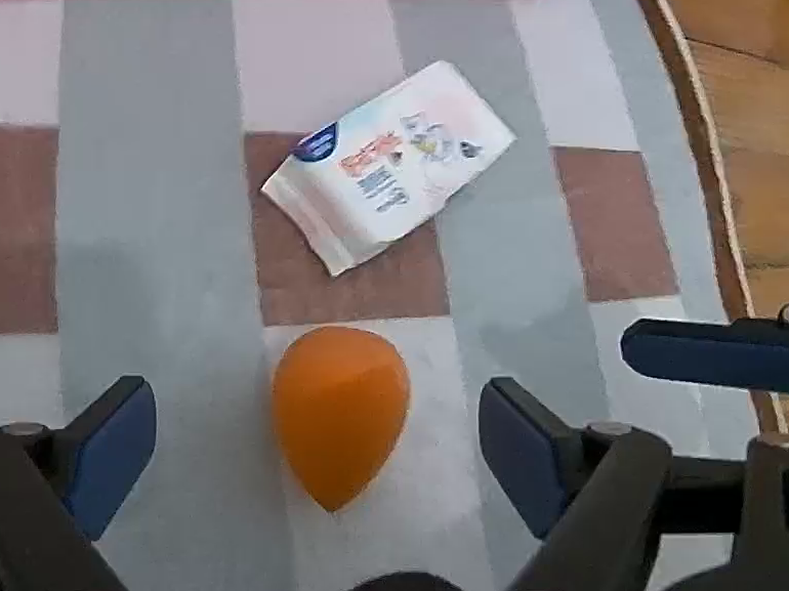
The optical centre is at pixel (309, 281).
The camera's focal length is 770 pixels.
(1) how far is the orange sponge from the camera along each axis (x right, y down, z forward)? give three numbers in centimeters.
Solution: (0.8, 4.8, 19.9)
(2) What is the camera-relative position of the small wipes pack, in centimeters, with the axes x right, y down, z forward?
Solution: (1.4, -0.9, 24.0)
